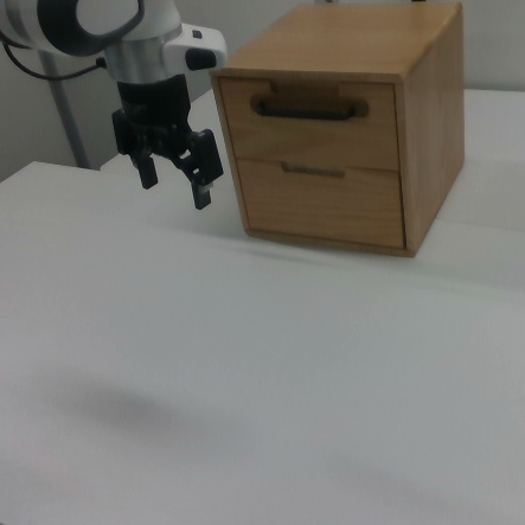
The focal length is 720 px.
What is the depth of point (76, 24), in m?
0.645
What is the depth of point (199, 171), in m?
0.824
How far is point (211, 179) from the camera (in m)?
0.831
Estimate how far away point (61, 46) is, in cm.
65.7
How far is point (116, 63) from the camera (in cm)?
75.5
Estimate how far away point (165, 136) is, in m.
0.829
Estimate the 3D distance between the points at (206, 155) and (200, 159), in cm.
0.9
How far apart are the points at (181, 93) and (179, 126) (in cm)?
3.7
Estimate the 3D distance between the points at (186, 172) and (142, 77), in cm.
12.7
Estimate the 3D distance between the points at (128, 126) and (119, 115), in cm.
1.7
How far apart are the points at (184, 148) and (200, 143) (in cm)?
4.5
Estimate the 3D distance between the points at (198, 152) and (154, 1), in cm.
16.6
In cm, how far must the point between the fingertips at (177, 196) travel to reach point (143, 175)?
5.0
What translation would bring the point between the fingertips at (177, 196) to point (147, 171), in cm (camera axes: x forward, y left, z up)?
0.6, 3.9, 3.2
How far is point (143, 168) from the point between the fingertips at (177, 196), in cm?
5.4
